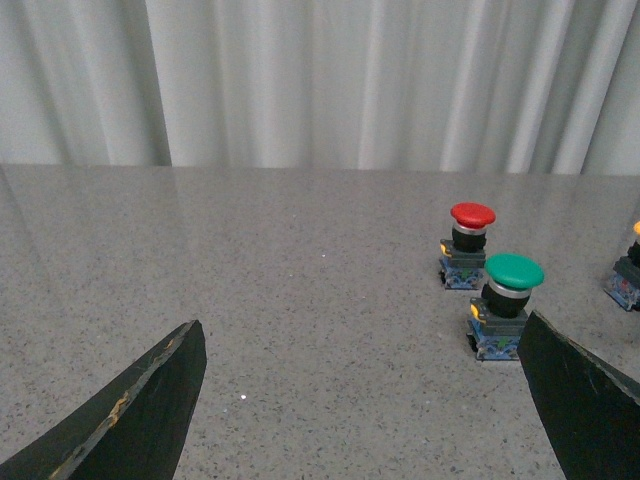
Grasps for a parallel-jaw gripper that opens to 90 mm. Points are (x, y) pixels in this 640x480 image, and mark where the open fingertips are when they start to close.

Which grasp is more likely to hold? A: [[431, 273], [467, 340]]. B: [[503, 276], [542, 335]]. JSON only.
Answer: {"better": "B", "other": "misses"}

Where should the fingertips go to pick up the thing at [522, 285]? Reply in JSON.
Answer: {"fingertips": [[462, 290], [550, 315]]}

